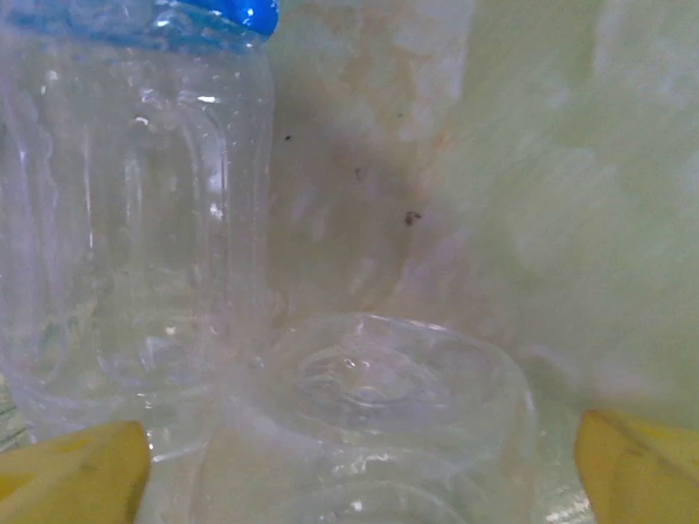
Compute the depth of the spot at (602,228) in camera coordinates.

The spot at (602,228) sits about 91 mm away.

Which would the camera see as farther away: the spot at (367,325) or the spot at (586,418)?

Farther: the spot at (367,325)

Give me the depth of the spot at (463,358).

Estimated at 112 mm.

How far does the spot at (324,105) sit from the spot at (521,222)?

Around 57 mm.

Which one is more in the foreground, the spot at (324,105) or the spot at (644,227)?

It's the spot at (644,227).

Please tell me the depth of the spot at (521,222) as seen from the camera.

That's 99 mm.

